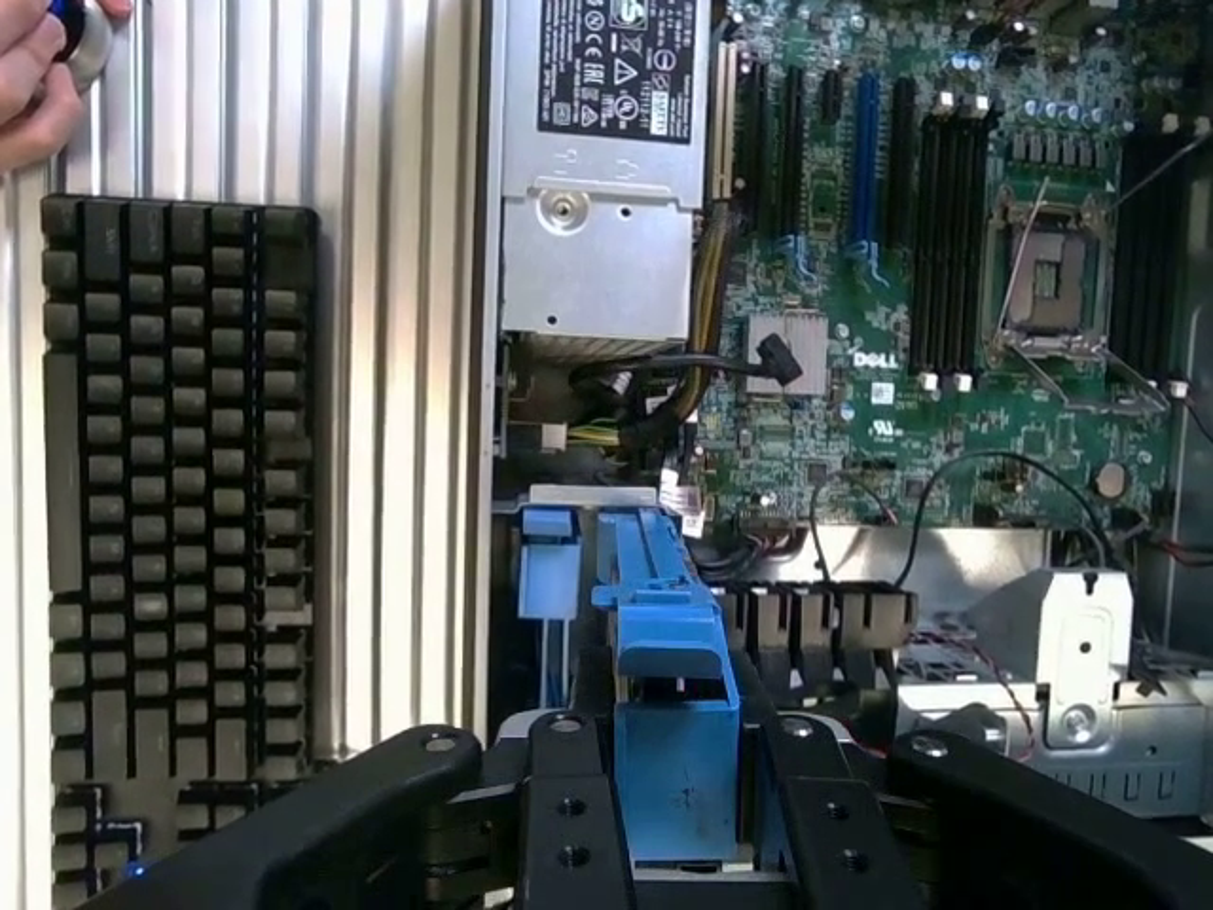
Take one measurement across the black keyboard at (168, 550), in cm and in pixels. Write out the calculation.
Physical size ≈ 12.1 cm
Endpoints: (50, 550), (311, 550)
Size in pixels = 311 − 50 = 261 px
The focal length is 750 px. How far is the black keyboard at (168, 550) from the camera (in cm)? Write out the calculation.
Distance = focal length × physical size / size in pixels = 750 × 12.1 / 261 = 34.8 cm
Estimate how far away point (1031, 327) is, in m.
0.424
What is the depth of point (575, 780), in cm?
9.3
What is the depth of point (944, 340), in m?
0.418
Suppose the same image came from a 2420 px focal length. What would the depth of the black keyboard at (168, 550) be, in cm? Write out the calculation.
Distance = focal length × physical size / size in pixels = 2420 × 12.1 / 261 = 112.2 cm
